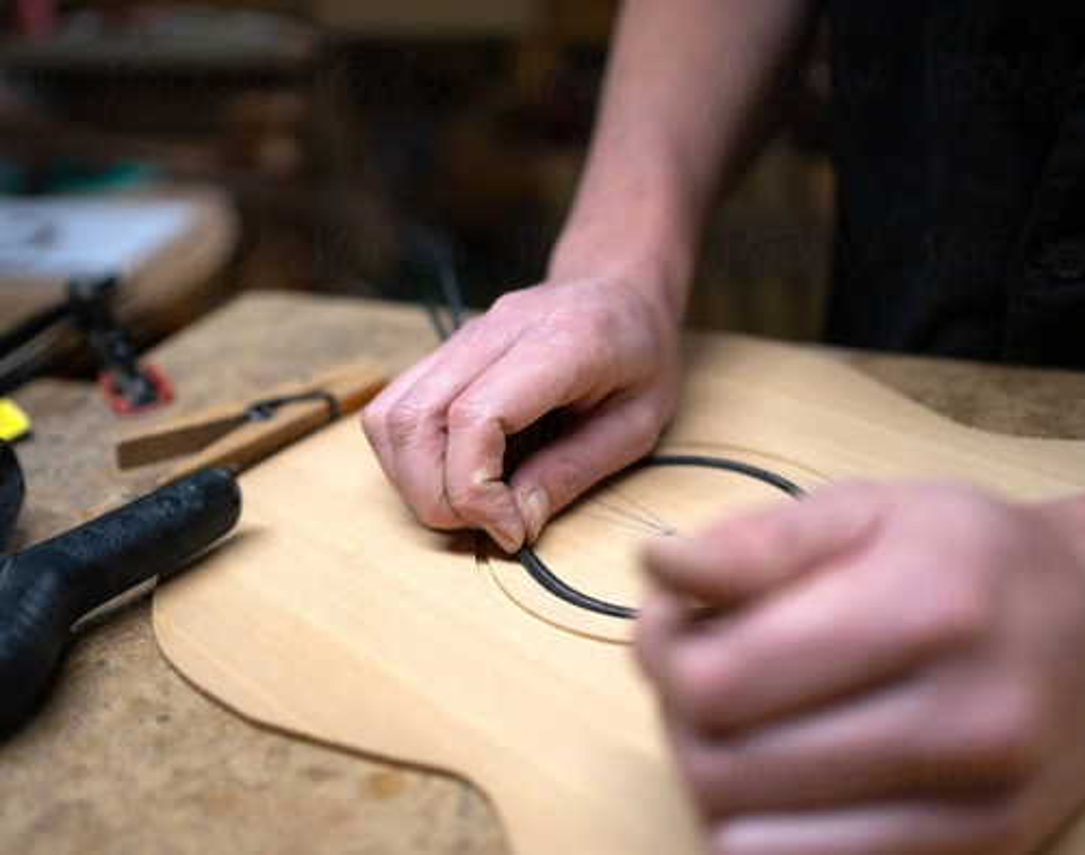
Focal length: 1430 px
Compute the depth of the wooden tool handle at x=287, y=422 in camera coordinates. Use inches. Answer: Roughly 28.3 in
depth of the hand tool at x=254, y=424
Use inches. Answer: Roughly 28.5 in
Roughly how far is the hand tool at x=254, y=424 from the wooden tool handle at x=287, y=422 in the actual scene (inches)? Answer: Roughly 0.7 in
